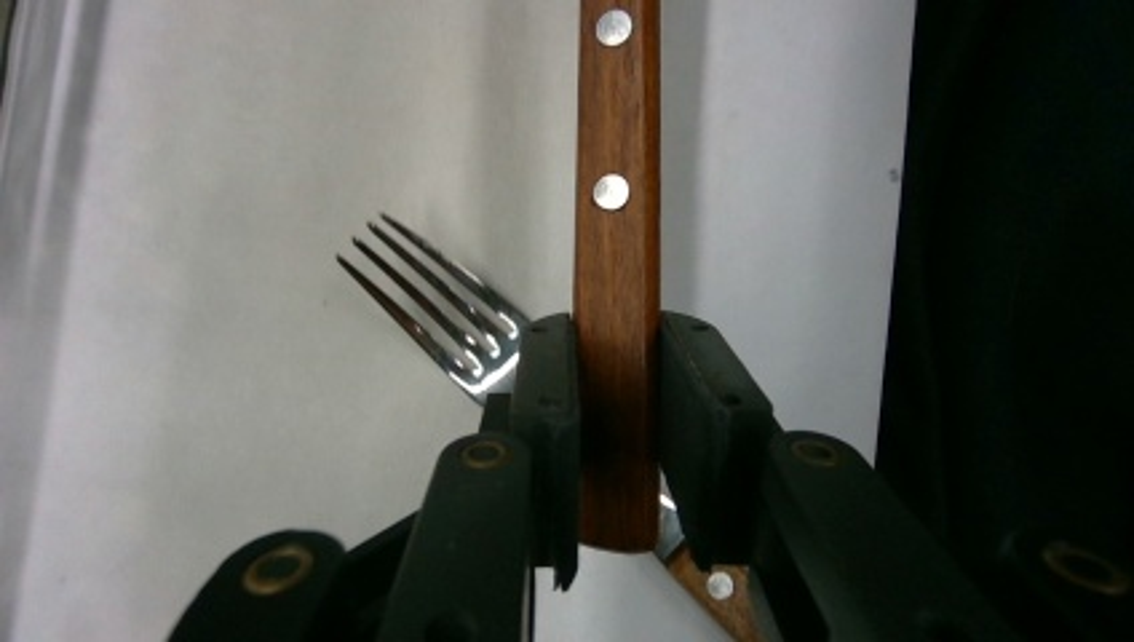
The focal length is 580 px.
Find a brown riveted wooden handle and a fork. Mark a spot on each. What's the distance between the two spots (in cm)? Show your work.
Brown riveted wooden handle: pixel (616, 234), depth ≈ 8.9 cm
Fork: pixel (477, 365), depth ≈ 14.7 cm
Difference in the image plane ≈ 3.9 cm
Depth difference = 14.7 - 8.9 = 5.8 cm
Distance = √(difference in the image plane² + depth difference²) = √(3.9² + 5.8²) = 7.0 cm
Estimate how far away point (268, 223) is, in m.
0.153
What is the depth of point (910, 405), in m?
0.174
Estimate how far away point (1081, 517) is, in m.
0.163
